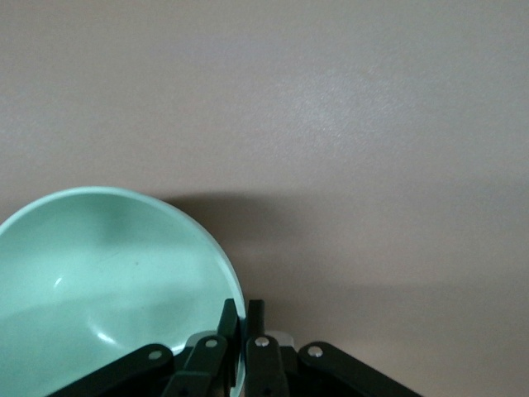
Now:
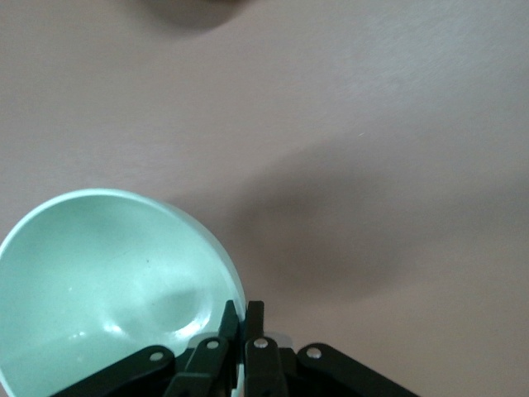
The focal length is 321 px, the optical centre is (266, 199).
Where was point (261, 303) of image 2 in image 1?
on the gripper
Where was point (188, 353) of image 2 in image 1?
on the gripper
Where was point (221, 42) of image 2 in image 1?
out of view
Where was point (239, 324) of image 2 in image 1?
on the gripper
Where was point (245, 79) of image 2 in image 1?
out of view
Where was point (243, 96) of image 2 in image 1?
out of view
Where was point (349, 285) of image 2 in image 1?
out of view
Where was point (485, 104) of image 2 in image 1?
[89, 167]
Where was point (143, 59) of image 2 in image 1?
out of view
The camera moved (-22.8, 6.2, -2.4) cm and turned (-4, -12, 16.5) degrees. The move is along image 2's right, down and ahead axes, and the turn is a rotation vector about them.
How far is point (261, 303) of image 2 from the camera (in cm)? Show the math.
In image 1: it moves with the camera, so can't triangulate
Estimated depth ≈ 15.7 cm
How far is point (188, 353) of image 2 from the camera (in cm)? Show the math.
In image 1: it moves with the camera, so can't triangulate
Estimated depth ≈ 12.0 cm
